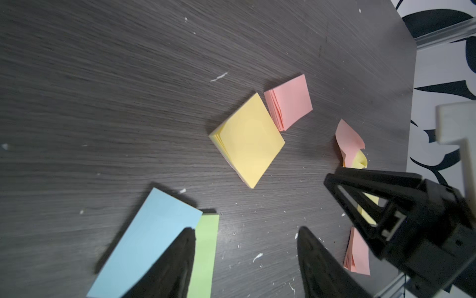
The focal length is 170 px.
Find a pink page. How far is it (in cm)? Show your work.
Pixel: (349, 140)
Opposite edges: (342, 119), (355, 155)
Size in pixels = sqrt((355 - 342)**2 + (155 - 119)**2) = 38 px
Physical size ~ 7.2 cm
Depth = focal length * physical size / size in pixels = 170 * 7.2 / 38 = 32.2 cm
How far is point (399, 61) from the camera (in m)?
0.471
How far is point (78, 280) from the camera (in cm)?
12.2
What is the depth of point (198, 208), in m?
0.169
